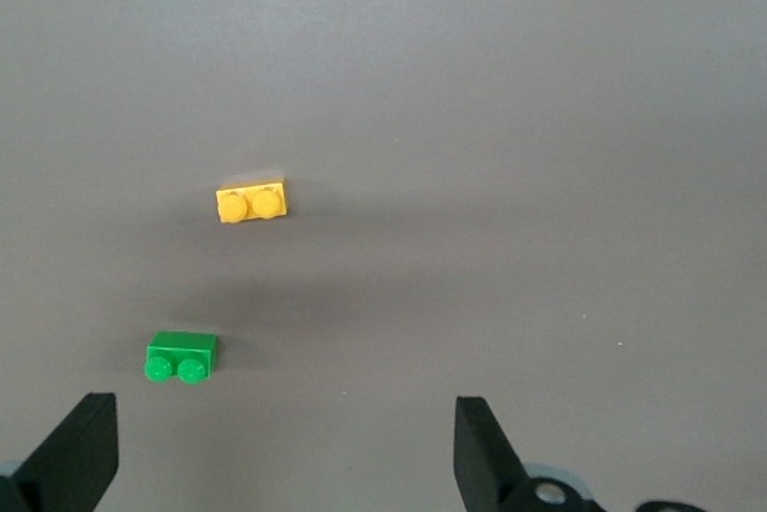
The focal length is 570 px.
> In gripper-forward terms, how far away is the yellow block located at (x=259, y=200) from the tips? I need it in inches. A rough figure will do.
Roughly 14 in ahead of the tips.
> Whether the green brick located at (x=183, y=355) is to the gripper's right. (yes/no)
no
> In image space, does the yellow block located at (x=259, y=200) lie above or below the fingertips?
In the image, the yellow block located at (x=259, y=200) is above the fingertips.
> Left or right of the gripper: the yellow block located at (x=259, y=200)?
The answer is left.
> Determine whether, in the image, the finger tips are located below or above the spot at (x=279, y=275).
The finger tips appear below the spot at (x=279, y=275) in the image.
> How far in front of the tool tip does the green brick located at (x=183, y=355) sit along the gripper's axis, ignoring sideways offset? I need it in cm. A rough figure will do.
It's 39 cm.
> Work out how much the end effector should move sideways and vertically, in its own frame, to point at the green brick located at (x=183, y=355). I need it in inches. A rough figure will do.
It's 5 in left and 5 in down.
